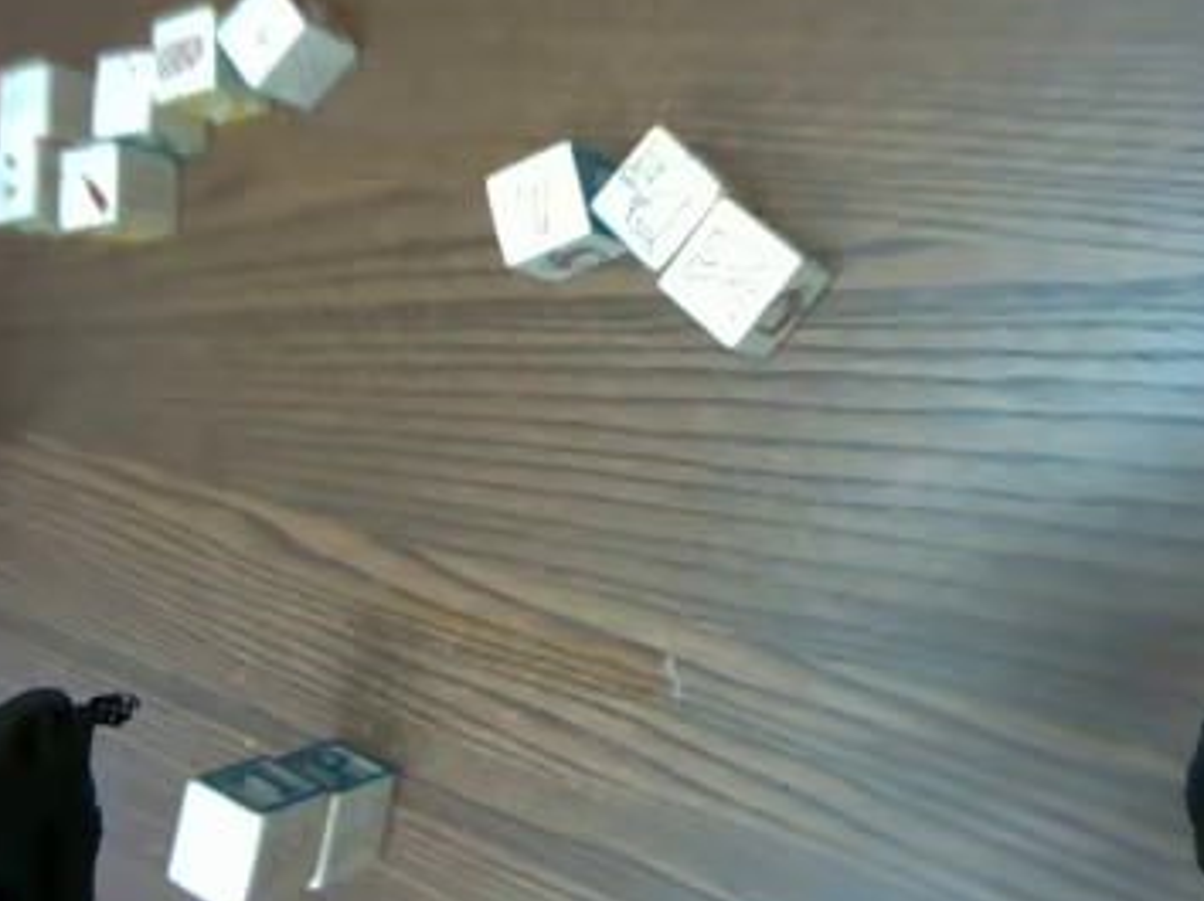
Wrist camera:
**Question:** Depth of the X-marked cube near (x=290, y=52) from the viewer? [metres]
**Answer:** 0.377 metres

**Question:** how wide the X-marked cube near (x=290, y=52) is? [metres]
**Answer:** 0.040 metres

